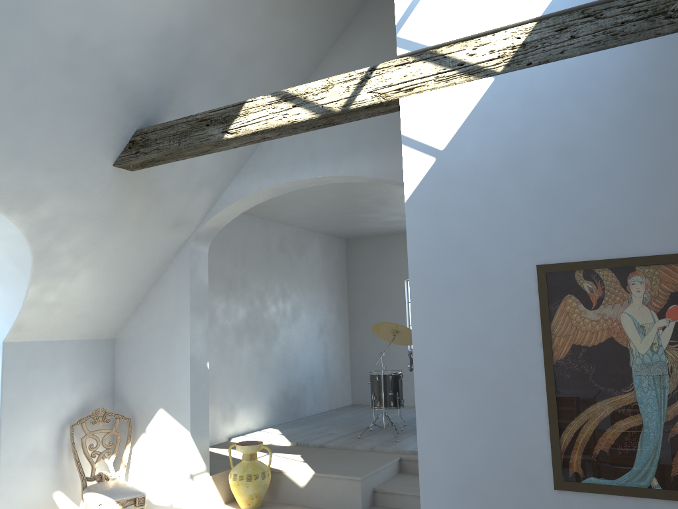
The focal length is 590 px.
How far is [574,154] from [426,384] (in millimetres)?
1367

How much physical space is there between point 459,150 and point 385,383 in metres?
5.01

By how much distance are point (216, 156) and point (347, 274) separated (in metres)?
5.81

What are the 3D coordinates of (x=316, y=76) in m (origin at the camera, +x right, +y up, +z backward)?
(-0.20, 1.56, -5.14)

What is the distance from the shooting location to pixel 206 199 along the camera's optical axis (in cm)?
543

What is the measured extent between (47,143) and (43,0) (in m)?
0.99

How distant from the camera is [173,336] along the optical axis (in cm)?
565

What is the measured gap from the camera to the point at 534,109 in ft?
9.65

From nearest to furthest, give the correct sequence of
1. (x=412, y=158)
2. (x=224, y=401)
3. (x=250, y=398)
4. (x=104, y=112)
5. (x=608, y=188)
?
1. (x=608, y=188)
2. (x=412, y=158)
3. (x=104, y=112)
4. (x=224, y=401)
5. (x=250, y=398)

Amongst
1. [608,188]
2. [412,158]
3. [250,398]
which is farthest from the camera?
[250,398]

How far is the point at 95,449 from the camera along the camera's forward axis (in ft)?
18.1

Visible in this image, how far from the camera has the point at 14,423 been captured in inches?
198

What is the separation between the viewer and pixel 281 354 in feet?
28.3

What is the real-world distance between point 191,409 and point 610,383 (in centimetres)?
393

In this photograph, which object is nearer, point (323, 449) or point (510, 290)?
point (510, 290)

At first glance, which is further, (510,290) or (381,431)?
(381,431)

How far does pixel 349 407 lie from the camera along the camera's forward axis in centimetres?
997

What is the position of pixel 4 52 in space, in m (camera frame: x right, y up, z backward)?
(-1.91, 1.15, -3.35)

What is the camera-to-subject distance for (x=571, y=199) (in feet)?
9.24

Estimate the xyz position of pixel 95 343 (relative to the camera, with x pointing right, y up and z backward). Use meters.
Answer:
(-2.41, -0.88, -5.82)

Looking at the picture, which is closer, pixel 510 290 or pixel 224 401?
pixel 510 290

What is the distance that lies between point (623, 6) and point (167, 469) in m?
5.15

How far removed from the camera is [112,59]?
3.82 meters
